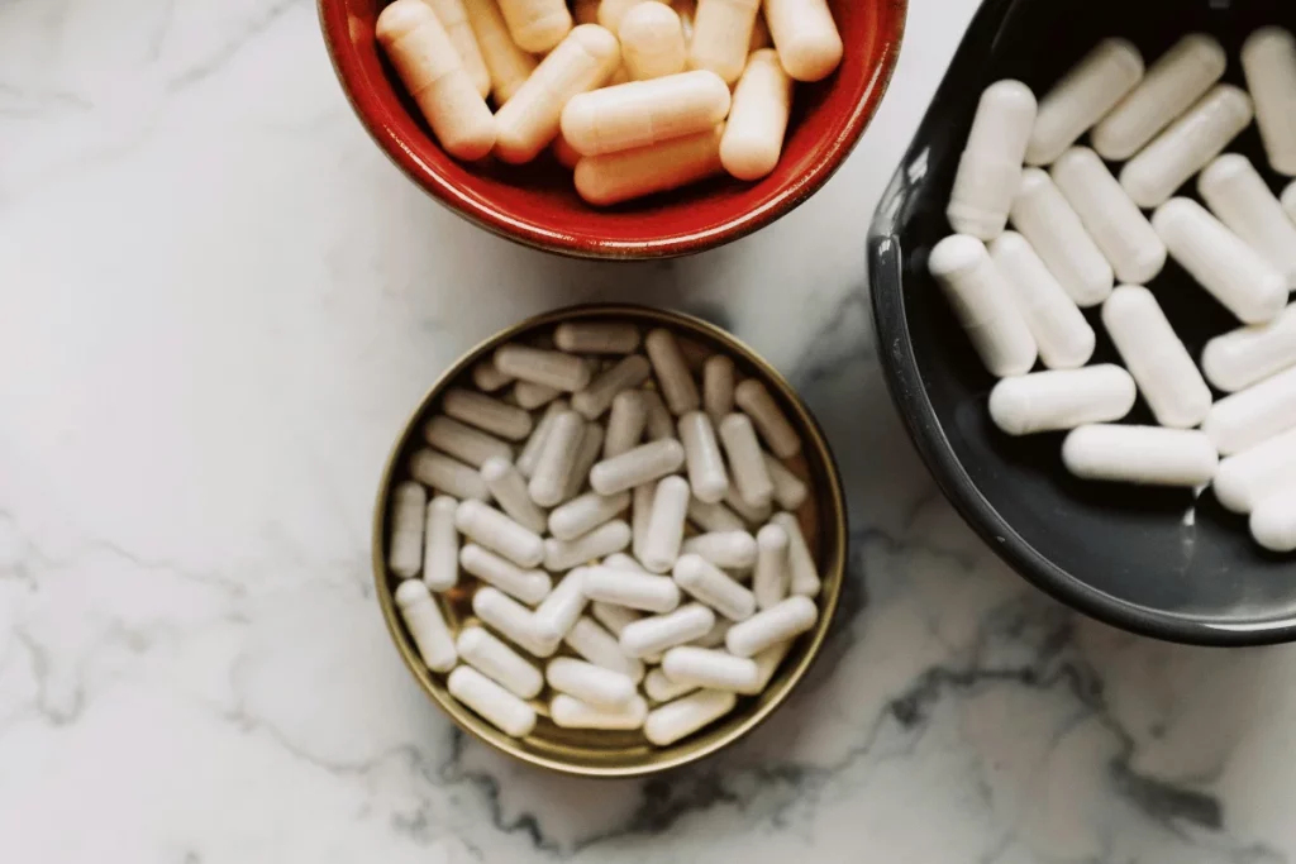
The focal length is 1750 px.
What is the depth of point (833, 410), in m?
0.27
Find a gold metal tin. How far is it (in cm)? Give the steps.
Pixel: (460, 607)
Edges: (490, 744), (781, 378)
Span in pixels = √((781 - 490)² + (744 - 378)²) = 468 px
Actual span ≈ 6.8 cm
Distance from the camera = focal length · actual span / span in pixels = 1750 · 6.8 / 468 = 25.4 cm
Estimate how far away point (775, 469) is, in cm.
26.1
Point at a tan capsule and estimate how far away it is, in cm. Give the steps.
Pixel: (644, 111)
Edges: (562, 129), (729, 95)
Span in pixels = √((729 - 562)² + (129 - 95)²) = 170 px
Actual span ≈ 2.2 cm
Distance from the camera = focal length · actual span / span in pixels = 1750 · 2.2 / 170 = 22.6 cm
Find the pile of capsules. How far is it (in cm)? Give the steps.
Pixel: (594, 545)
Edges: (395, 495), (819, 581)
Span in pixels = √((819 - 395)² + (581 - 495)²) = 433 px
Actual span ≈ 6.4 cm
Distance from the camera = focal length · actual span / span in pixels = 1750 · 6.4 / 433 = 25.9 cm
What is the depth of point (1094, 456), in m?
0.24
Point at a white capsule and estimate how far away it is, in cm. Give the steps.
Pixel: (991, 161)
Edges: (971, 235), (1014, 80)
Span in pixels = √((1014 - 971)² + (235 - 80)²) = 161 px
Actual span ≈ 2.2 cm
Distance from the camera = focal length · actual span / span in pixels = 1750 · 2.2 / 161 = 23.9 cm
